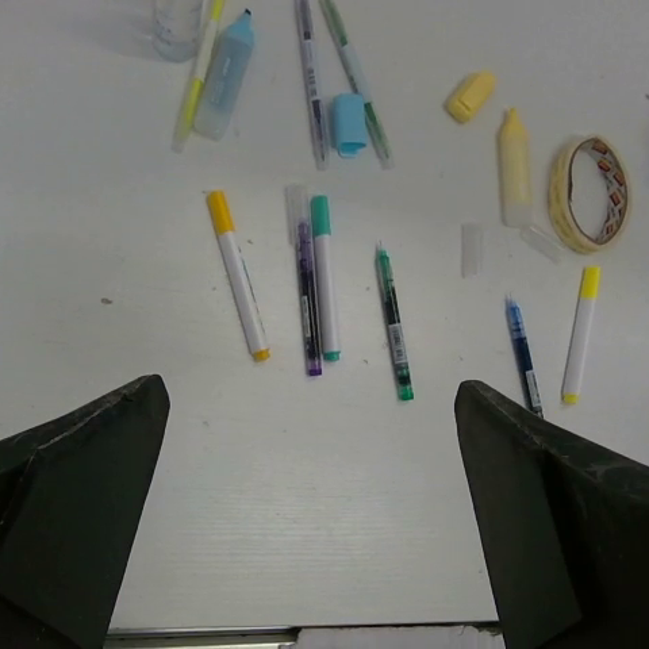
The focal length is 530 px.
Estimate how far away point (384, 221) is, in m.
0.415
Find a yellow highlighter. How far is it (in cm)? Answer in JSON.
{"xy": [200, 66], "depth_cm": 37.8}
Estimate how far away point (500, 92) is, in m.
0.460
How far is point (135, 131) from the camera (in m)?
0.367
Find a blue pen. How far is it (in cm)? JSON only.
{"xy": [514, 314], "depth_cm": 43.6}
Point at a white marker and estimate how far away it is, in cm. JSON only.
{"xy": [246, 303], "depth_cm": 36.9}
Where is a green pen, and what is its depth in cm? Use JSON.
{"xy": [384, 267], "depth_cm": 40.5}
